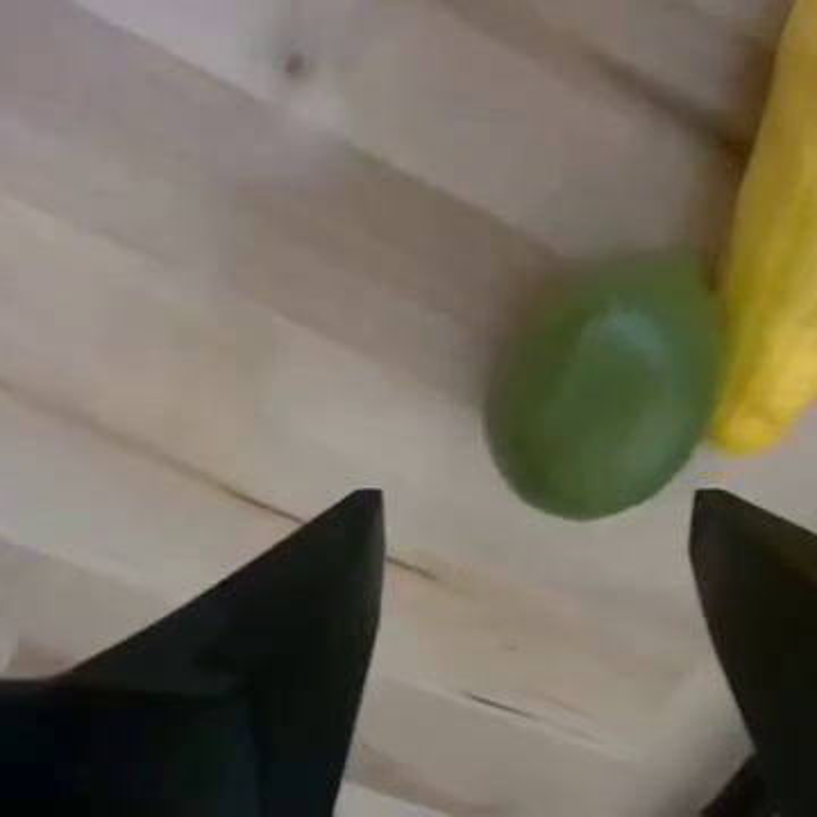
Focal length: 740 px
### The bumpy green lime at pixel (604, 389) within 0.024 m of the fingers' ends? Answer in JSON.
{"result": false}

